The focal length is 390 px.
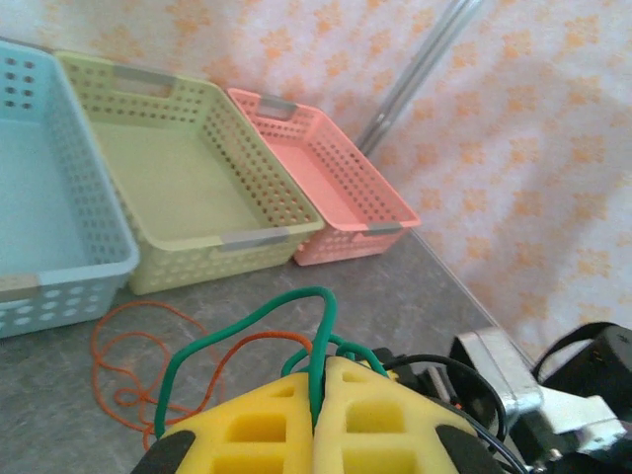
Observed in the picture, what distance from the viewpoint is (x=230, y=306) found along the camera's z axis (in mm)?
403

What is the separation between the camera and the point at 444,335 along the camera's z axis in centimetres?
56.1

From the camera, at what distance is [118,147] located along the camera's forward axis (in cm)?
47.9

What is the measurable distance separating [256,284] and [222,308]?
0.06 metres

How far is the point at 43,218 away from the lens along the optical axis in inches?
14.09

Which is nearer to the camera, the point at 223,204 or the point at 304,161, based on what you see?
the point at 223,204

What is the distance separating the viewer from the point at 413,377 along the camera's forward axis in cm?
24.6

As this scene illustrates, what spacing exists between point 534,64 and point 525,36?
5.4cm

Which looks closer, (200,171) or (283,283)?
(283,283)

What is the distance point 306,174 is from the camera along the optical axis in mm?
678

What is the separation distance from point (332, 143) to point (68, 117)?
0.42m

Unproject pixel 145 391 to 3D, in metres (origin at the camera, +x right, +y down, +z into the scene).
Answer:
(-0.130, 0.121, 0.304)

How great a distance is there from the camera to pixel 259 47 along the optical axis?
0.57 metres

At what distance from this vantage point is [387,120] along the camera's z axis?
2.792 ft

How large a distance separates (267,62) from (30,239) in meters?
0.41

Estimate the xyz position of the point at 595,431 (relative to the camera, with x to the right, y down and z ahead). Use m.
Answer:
(0.121, 0.082, 0.164)

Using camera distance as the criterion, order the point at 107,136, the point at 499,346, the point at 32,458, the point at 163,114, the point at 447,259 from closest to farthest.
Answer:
1. the point at 499,346
2. the point at 32,458
3. the point at 107,136
4. the point at 163,114
5. the point at 447,259

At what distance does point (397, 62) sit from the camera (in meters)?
0.77

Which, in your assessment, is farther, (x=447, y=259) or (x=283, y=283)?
(x=447, y=259)

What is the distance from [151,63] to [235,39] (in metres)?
0.12

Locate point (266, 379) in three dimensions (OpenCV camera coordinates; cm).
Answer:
(-4.3, 13.4, 36.5)

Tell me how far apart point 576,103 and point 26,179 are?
776 millimetres

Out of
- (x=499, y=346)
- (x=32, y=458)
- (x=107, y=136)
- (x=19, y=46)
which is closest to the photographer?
(x=499, y=346)
